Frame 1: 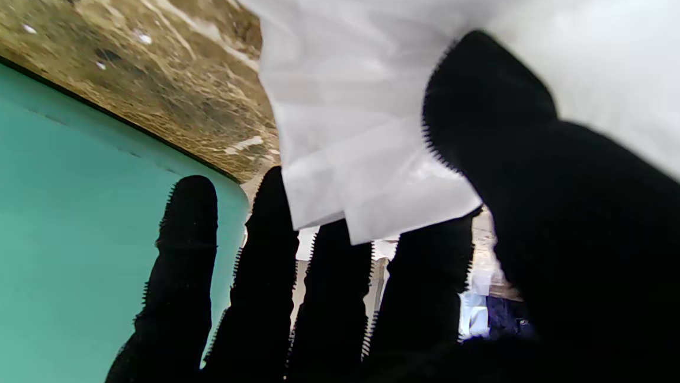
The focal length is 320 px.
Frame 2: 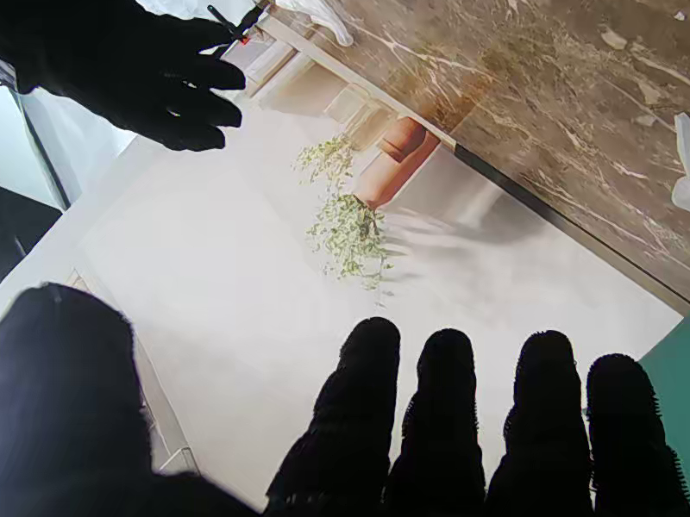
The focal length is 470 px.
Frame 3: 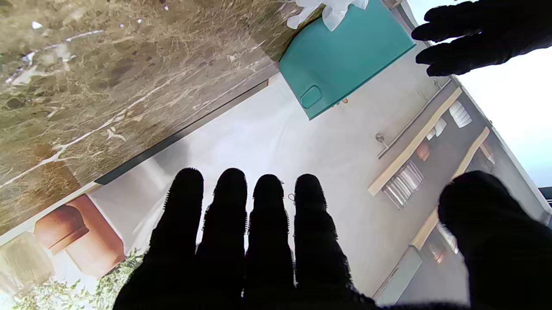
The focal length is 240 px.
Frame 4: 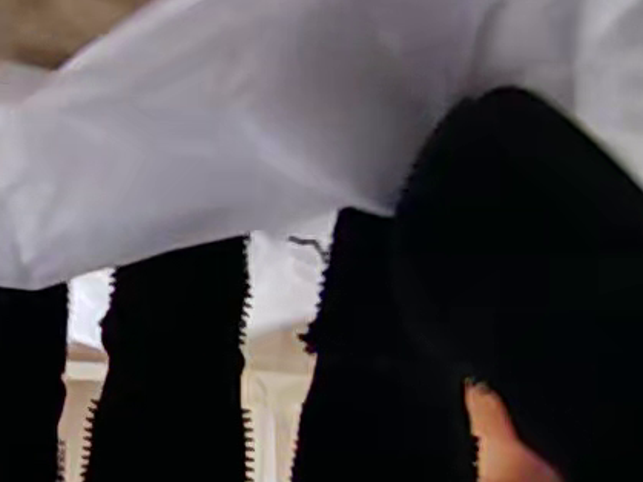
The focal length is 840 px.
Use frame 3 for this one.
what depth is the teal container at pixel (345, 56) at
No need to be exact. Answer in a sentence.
Looking through the camera, the teal container at pixel (345, 56) is about 43 cm away.
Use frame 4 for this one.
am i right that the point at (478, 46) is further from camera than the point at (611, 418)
yep
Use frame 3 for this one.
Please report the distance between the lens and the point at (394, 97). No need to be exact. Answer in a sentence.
The distance from the camera to the point at (394, 97) comes out to 81 cm.
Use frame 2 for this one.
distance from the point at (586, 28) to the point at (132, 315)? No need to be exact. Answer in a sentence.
From the point at (586, 28) to the point at (132, 315) it is 92 cm.
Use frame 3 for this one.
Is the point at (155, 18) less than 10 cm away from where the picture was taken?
nope
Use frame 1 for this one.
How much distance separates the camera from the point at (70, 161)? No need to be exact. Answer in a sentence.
The camera is separated from the point at (70, 161) by 14 cm.
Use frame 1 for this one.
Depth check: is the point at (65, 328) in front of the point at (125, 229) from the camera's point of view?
yep
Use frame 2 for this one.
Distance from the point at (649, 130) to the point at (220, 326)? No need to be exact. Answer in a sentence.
A straight line from the point at (220, 326) to the point at (649, 130) would be 72 cm long.
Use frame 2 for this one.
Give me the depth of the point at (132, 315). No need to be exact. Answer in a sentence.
The camera is separated from the point at (132, 315) by 95 cm.
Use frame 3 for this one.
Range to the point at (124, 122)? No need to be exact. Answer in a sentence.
The distance between the lens and the point at (124, 122) is 30 cm.
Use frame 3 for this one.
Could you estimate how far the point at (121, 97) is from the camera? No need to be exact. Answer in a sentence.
The point at (121, 97) is at a depth of 25 cm.
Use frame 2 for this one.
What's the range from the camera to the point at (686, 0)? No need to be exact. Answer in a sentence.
The depth of the point at (686, 0) is 16 cm.
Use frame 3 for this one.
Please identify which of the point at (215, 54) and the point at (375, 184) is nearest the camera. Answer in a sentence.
Looking at the point at (215, 54) and the point at (375, 184), the camera sits closer to the point at (215, 54).
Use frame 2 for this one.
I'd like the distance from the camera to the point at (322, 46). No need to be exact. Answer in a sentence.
The distance from the camera to the point at (322, 46) comes out to 72 cm.
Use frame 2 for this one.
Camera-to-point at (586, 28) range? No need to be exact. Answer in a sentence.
Seen from the camera, the point at (586, 28) lies at a depth of 22 cm.
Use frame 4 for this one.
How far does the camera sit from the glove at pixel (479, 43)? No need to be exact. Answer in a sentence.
The glove at pixel (479, 43) sits 9 cm from the camera.
